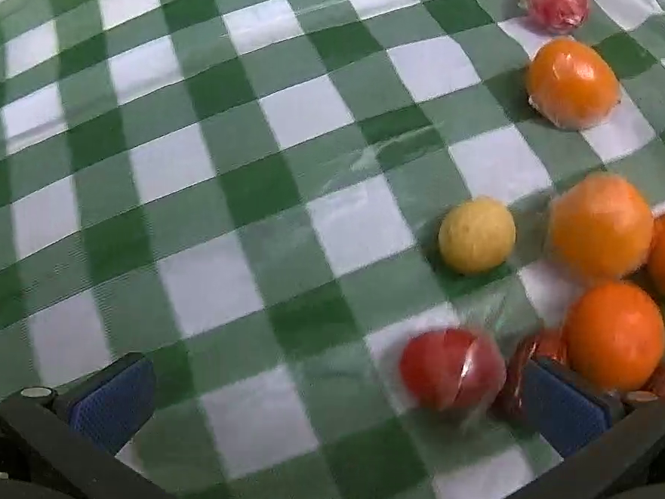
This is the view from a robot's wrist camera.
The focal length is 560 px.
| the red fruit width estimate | 3.5 cm |
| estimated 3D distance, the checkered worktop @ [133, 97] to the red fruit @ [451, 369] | 18.4 cm |
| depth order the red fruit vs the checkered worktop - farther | the checkered worktop |
